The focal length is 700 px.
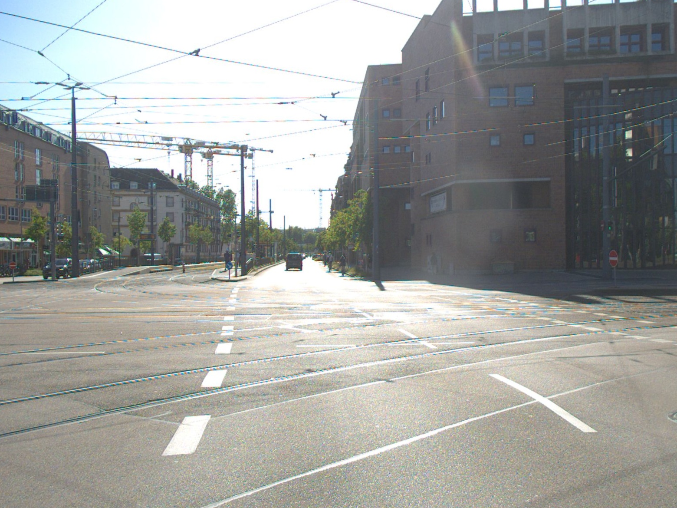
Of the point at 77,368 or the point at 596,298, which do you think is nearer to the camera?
the point at 77,368

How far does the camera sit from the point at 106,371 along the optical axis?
10060 mm

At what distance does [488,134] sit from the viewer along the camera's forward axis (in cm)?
5030

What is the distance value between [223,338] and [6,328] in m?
6.30

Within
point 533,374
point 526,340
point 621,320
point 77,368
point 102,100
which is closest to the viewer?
point 533,374

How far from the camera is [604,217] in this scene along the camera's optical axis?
4129 centimetres

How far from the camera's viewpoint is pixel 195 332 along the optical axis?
15.2m

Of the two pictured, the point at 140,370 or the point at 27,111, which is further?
the point at 27,111

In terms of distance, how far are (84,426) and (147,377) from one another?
2.54m

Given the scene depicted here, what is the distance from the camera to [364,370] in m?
9.75

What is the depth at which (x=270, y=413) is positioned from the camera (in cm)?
705

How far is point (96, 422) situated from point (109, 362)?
3.83 meters

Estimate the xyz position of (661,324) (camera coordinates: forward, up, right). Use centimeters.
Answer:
(1460, -142, 684)

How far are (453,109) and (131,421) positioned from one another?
47.0m

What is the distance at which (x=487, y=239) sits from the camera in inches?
1984

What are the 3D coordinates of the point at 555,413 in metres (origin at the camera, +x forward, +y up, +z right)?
(6.49, -1.42, 2.03)

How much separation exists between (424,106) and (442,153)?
8.29m

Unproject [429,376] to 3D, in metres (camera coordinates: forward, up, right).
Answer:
(8.93, -1.49, 1.16)

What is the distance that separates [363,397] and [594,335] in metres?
6.77

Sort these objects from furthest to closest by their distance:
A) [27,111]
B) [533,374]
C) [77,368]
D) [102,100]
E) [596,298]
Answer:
[596,298] → [27,111] → [102,100] → [77,368] → [533,374]

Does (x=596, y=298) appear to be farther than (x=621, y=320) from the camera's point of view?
Yes

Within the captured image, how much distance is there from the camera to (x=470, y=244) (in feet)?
166

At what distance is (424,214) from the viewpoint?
65.2 metres
